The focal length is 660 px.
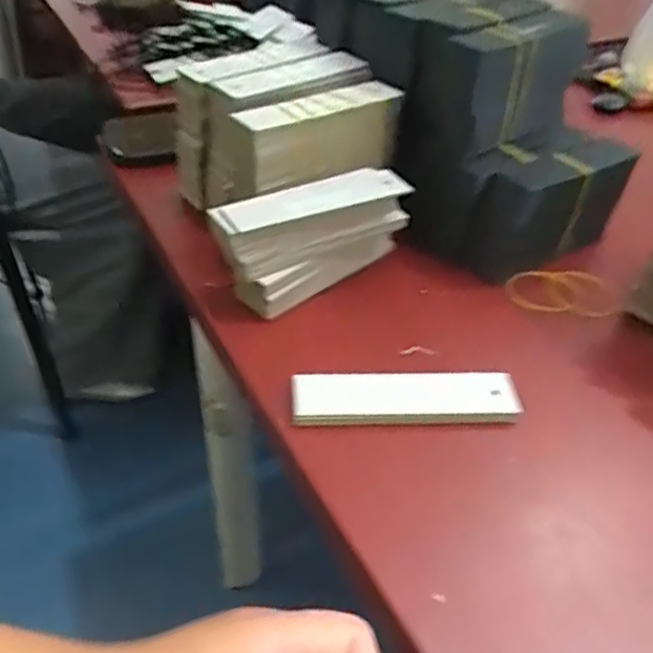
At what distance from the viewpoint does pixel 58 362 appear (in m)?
1.393

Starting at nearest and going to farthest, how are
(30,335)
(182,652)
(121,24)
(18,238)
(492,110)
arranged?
(182,652) < (492,110) < (121,24) < (18,238) < (30,335)

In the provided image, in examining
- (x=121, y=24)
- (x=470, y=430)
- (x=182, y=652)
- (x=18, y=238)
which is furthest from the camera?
(x=18, y=238)

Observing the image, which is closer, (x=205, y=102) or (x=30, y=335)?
(x=205, y=102)

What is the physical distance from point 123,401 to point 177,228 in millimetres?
904

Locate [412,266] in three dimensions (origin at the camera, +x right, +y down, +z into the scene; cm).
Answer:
(6.4, -4.5, 49.2)

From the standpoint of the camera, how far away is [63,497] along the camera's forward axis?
1452 millimetres

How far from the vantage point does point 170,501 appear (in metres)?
1.322

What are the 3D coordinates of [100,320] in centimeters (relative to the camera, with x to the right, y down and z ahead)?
(-44.7, -1.1, 131.1)

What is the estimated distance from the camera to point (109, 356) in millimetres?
1386

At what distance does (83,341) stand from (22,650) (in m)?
1.162

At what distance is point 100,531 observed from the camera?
1.291m

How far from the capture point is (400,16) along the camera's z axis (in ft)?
1.590

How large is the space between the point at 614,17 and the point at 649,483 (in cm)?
141.1

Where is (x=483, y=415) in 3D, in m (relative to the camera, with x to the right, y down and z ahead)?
(0.089, 0.050, 0.377)

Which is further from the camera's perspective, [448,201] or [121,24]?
[121,24]

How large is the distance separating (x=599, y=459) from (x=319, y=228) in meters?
0.221

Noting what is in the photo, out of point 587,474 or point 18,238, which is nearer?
point 587,474

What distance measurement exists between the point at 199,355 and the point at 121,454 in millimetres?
791

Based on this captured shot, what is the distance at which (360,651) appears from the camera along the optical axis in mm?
253

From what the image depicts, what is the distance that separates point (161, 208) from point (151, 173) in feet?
0.143

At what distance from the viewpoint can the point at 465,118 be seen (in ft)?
1.533

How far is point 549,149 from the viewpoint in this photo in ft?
1.691
